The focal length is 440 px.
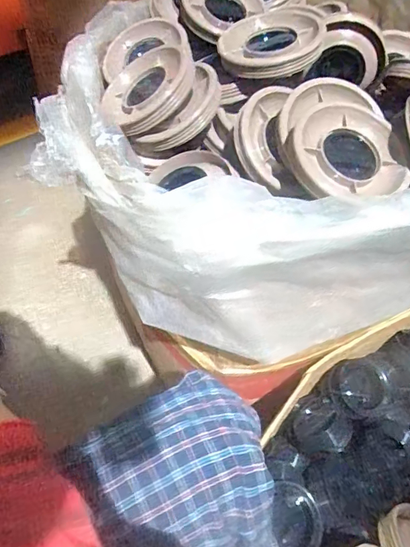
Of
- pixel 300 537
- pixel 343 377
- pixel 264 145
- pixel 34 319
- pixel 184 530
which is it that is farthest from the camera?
pixel 34 319

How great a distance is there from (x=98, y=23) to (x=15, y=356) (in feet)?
2.261

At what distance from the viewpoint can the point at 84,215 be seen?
3.796 ft

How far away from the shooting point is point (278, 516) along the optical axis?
476 millimetres

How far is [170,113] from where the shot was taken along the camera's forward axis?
0.502 metres

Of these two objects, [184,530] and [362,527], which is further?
[362,527]

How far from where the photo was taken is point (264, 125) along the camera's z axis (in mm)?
506

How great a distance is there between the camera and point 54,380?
0.952 m

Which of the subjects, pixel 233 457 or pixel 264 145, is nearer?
pixel 233 457

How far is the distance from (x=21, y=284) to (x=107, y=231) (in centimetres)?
67.1

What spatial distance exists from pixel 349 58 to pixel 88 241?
76.3 cm

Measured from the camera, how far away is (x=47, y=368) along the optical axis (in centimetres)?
96.0

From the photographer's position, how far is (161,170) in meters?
0.537

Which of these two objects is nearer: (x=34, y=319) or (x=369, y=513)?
(x=369, y=513)

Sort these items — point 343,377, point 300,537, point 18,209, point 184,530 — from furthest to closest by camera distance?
point 18,209, point 343,377, point 300,537, point 184,530

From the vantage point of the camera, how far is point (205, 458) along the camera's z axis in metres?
0.392

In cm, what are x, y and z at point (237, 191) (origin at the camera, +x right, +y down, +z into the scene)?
(2.9, -7.4, 39.3)

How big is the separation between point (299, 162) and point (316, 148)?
0.83 inches

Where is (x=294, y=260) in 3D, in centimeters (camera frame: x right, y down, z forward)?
(8.2, -1.2, 40.3)

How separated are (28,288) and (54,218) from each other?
0.210m

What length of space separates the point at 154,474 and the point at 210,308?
151 millimetres

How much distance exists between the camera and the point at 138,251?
1.503 feet

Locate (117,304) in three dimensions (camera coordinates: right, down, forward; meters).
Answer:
(-0.200, 0.069, 1.016)
